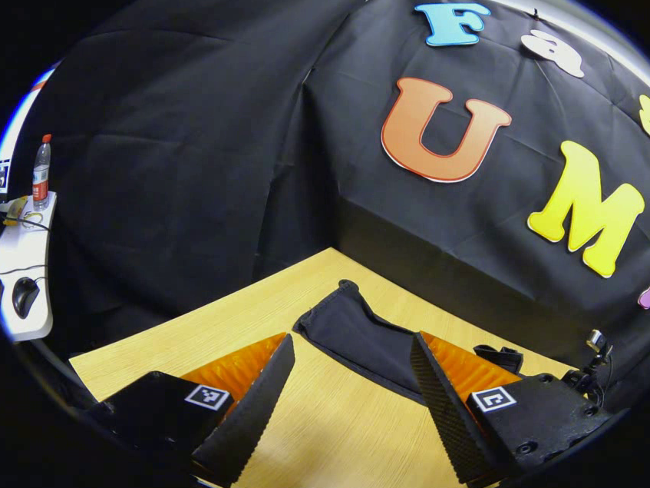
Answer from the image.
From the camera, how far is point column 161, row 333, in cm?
Around 27.4 cm.
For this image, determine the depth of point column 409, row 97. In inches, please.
Around 19.9 in.
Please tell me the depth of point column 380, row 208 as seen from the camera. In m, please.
Around 0.606 m.
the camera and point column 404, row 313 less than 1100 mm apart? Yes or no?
Yes.
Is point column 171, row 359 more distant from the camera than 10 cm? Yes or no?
Yes.
